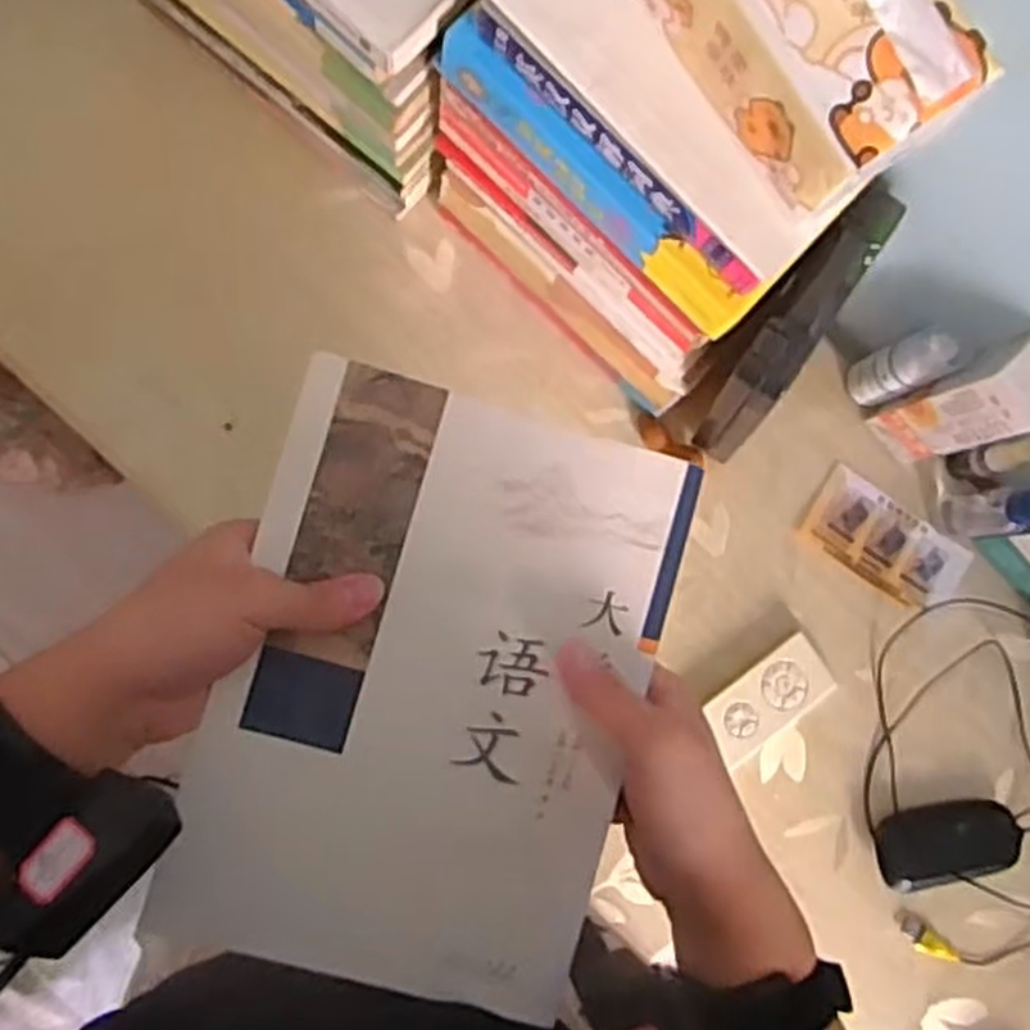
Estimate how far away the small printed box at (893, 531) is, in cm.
75.7
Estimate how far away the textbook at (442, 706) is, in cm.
44.2
